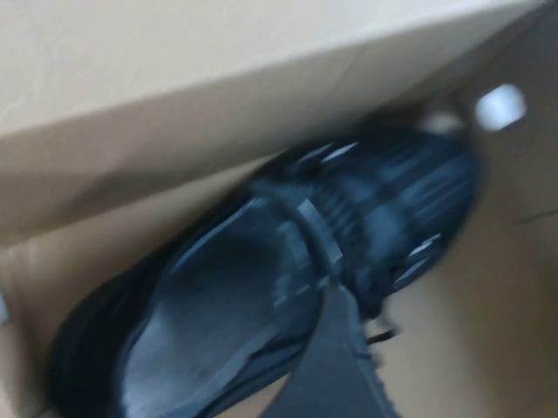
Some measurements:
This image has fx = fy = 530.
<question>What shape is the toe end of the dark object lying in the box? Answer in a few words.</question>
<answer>Rounded</answer>
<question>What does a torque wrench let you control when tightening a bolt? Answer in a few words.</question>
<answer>How much torque is applied</answer>
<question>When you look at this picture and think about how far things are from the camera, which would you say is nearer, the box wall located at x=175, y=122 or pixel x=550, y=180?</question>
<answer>box wall located at x=175, y=122</answer>
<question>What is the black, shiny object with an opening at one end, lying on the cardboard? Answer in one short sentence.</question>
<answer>It is a black shoe.</answer>
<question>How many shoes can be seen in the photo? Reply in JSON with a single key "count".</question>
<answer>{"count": 1}</answer>
